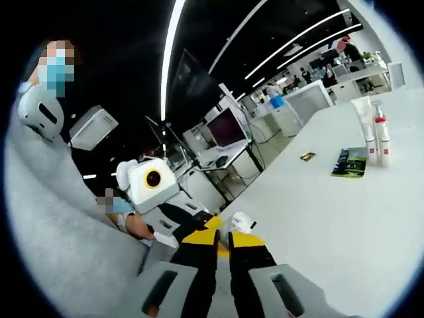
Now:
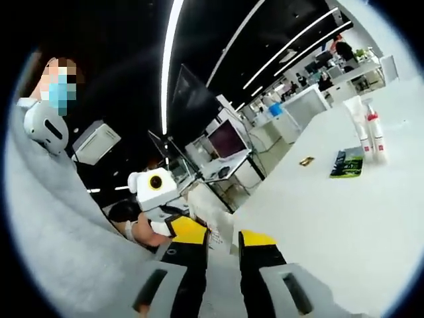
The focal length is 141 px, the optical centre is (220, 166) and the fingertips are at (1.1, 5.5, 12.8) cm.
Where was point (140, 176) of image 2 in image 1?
[135, 170]
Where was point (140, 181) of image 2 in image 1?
[134, 177]
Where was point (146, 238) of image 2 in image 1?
[138, 231]
